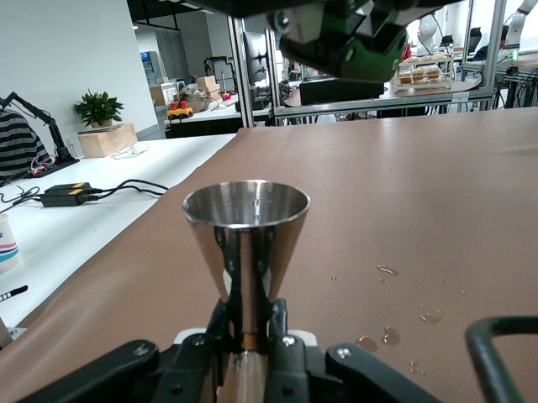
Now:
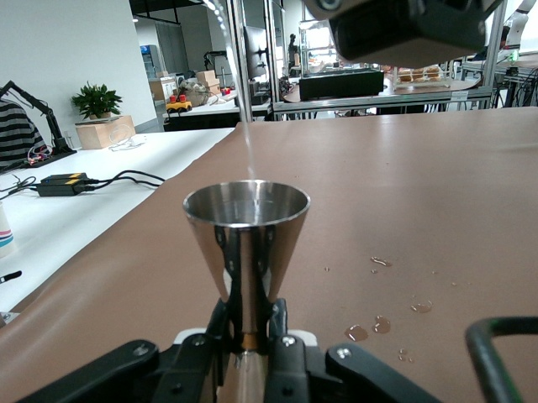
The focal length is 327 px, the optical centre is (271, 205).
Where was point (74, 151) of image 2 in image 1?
[77, 160]
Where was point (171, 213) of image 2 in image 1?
[176, 223]
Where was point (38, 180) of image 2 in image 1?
[41, 191]
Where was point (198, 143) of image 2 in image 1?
[200, 150]
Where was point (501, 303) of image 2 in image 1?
[511, 311]
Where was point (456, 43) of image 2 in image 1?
moved
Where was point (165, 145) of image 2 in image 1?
[167, 153]
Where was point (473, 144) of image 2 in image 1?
[476, 147]
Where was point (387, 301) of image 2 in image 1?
[395, 311]
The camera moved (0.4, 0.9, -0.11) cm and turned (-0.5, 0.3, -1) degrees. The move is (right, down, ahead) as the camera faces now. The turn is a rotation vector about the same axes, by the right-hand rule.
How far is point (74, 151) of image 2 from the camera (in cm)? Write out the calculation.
Same point in image 1: (77, 160)
Lens distortion: small
Corrected for the turn = (77, 160) rotated by (0.5, -0.3, 1) degrees = (75, 154)
Shift in y = 154 − 151 = 3 px, too small to triangulate
Depth by eye ≈ 128.1 cm
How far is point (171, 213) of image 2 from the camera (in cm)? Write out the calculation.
Same point in image 1: (176, 223)
Lens distortion: small
Corrected for the turn = (176, 223) rotated by (0.5, -0.3, 1) degrees = (174, 218)
Shift in y = 218 − 213 = 5 px, too small to triangulate
Depth by eye ≈ 62.8 cm
